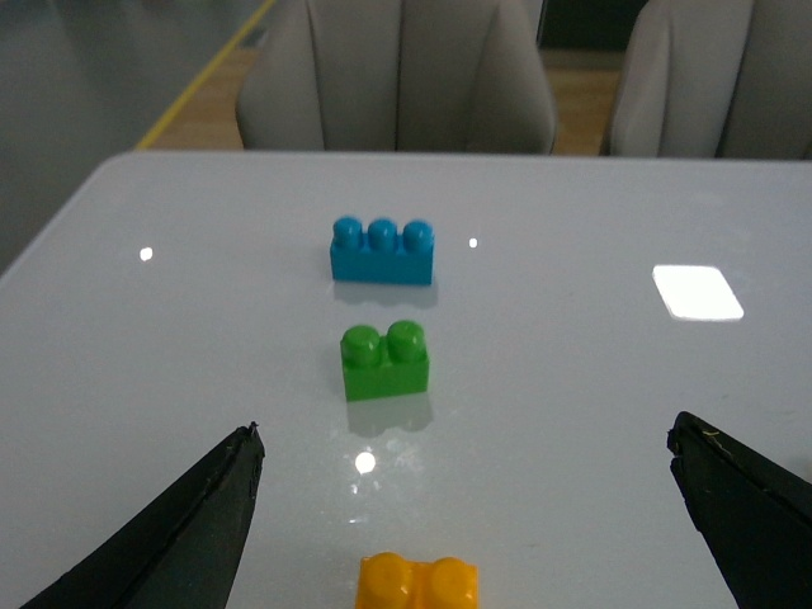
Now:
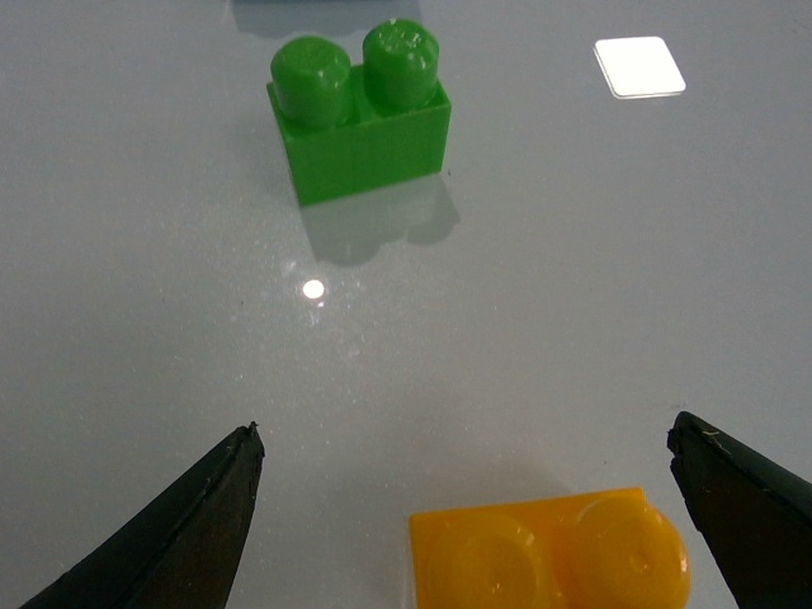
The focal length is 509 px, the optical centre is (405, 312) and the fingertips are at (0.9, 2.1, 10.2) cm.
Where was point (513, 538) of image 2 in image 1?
[399, 564]
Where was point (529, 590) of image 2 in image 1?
[400, 585]
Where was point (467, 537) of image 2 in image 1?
[379, 560]
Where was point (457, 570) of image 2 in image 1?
[370, 571]
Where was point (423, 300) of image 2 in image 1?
[401, 461]
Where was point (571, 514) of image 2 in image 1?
[431, 564]
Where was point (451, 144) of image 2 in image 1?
[432, 378]
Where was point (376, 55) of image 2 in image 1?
[392, 337]
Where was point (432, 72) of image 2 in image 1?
[420, 344]
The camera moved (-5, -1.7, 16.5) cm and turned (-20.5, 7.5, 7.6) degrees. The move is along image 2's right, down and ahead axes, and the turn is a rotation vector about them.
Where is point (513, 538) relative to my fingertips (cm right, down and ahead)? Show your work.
Match in image 1: (399, 564)
Lens distortion: small
With the camera's turn undone = (399, 564) rotated by (20.5, -7.5, -7.6) degrees = (354, 368)
Shift in y = 368 - 538 = -170 px
Pixels from centre = 368 - 312 = 56 px
Depth = (focal length * move down - pixels from centre * move ahead) / shift = (509 * (-1.7) - 56 * 16.5) / (-170) = (-865.3 - 924) / (-170) = -1789.3 / (-170) = 10.5 cm
Right of the camera = (x - centre x) * depth / focal length = (513 - 405) * 10.5 / 509 = 2.2 cm
Down from the camera = (y - centre y) * depth / focal length = (538 - 312) * 10.5 / 509 = 4.7 cm
Offset = (right, down, depth) - fingertips = (2.2, 4.7, 10.5) - (0.9, 2.1, 10.2) = (1.3, 2.6, 0.3) cm
Would the fingertips close on that exact spot? no
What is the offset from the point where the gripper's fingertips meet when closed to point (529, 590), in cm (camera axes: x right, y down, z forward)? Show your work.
Match in image 1: (400, 585)
Lens distortion: small
With the camera's turn undone = (400, 585) rotated by (20.5, -7.5, -7.6) degrees = (358, 385)
Shift in y = 385 - 590 = -205 px
Pixels from centre = 385 - 312 = 73 px
Depth = (focal length * move down - pixels from centre * move ahead) / shift = (509 * (-1.7) - 73 * 16.5) / (-205) = (-865.3 - 1204.5) / (-205) = -2069.8 / (-205) = 10.1 cm
Right of the camera = (x - centre x) * depth / focal length = (529 - 405) * 10.1 / 509 = 2.5 cm
Down from the camera = (y - centre y) * depth / focal length = (590 - 312) * 10.1 / 509 = 5.5 cm
Offset = (right, down, depth) - fingertips = (2.5, 5.5, 10.1) - (0.9, 2.1, 10.2) = (1.6, 3.4, -0.1) cm
Would the fingertips close on that exact spot? no
